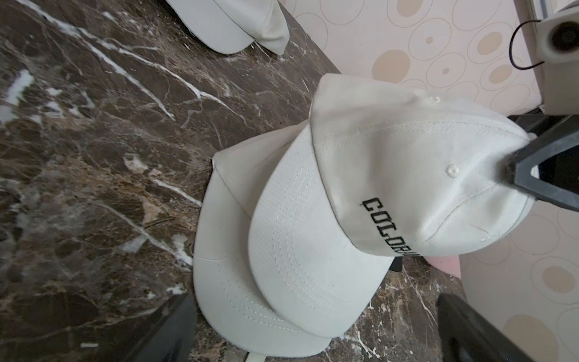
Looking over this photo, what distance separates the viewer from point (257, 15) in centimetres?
34.0

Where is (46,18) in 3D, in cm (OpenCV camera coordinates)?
(-17.7, -11.3, 19.5)

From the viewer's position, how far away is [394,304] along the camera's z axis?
1.261 ft

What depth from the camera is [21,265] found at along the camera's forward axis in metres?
0.145

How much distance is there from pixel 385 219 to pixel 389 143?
0.168ft

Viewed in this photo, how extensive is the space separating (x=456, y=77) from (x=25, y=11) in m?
0.843

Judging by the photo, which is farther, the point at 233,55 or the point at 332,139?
the point at 233,55

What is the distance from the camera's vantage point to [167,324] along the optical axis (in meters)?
0.086

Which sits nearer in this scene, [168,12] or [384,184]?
[384,184]

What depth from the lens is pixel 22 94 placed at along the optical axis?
0.556 ft

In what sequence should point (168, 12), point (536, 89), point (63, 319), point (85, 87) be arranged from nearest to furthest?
1. point (63, 319)
2. point (85, 87)
3. point (168, 12)
4. point (536, 89)

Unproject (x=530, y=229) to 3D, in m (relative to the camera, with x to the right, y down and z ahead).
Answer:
(0.677, 0.127, 0.646)

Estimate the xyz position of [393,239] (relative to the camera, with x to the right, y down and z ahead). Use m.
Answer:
(0.076, 0.039, 0.177)

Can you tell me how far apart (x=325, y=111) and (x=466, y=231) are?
12.9cm

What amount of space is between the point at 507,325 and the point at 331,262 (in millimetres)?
747

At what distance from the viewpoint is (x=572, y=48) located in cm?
15.8

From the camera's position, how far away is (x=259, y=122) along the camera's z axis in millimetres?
320

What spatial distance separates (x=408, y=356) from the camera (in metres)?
0.357

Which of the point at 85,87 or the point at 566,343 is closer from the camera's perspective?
the point at 85,87

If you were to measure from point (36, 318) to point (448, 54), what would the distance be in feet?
2.708

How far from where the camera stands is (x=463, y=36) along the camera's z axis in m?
0.577

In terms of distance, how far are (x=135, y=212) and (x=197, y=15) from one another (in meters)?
0.220

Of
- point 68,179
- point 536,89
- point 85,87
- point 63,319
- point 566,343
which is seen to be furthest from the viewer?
point 536,89
